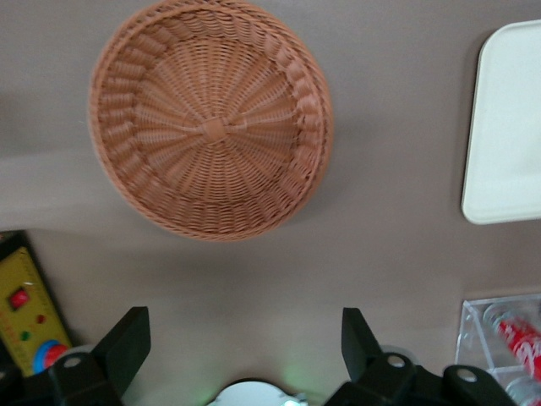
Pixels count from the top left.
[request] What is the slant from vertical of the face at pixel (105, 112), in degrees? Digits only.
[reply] 32
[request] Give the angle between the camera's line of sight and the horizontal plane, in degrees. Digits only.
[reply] 68
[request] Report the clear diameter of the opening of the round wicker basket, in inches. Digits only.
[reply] 11
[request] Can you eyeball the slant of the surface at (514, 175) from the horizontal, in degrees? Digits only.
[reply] 1
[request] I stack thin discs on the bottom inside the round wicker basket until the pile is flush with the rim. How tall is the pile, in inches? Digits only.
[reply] 2
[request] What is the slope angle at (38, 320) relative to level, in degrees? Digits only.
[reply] 90
